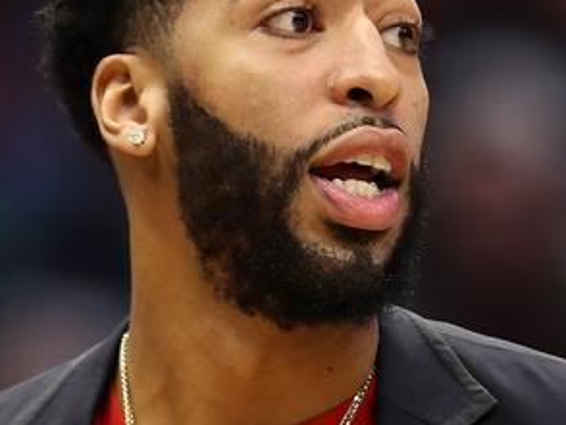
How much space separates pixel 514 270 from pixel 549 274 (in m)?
0.11

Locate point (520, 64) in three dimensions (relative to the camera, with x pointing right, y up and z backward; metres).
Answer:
(0.74, 0.46, -14.59)

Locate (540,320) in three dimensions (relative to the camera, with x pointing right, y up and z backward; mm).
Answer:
(654, -274, -12000)

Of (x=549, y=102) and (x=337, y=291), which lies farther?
(x=549, y=102)

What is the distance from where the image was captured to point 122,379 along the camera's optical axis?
6.84m

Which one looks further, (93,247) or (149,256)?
(93,247)

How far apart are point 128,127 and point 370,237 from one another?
483 mm

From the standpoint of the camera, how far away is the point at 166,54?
6535mm

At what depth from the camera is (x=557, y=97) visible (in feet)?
47.2

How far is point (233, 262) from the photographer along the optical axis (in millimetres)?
6434

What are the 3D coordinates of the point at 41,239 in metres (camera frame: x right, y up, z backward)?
(-0.72, -0.08, -14.14)

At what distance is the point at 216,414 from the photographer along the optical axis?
658 cm

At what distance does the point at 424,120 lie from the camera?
6535mm

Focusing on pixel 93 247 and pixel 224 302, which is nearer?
pixel 224 302

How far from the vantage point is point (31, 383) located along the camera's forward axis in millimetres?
6940

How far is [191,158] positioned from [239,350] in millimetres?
284

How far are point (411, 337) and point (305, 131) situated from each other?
547 millimetres

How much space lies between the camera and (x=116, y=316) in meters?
13.4

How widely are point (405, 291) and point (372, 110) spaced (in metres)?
0.27

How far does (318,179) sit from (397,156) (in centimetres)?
11

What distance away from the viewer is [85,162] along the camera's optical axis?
1438cm
